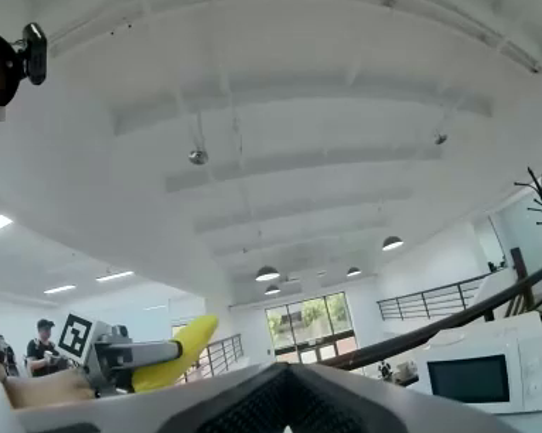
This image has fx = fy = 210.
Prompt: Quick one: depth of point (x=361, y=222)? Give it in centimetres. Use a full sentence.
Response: The z-distance from the camera to point (x=361, y=222) is 569.1 centimetres.

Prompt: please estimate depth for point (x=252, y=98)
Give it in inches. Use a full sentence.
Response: The camera sees point (x=252, y=98) at a depth of 91.7 inches.

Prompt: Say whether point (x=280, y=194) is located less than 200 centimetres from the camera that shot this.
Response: No.

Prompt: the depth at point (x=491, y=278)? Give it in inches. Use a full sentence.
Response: Looking through the camera, point (x=491, y=278) is about 87.3 inches away.

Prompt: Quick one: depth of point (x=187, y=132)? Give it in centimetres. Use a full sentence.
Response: The range from the camera to point (x=187, y=132) is 262.2 centimetres.

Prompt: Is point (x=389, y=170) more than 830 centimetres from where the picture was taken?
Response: No.

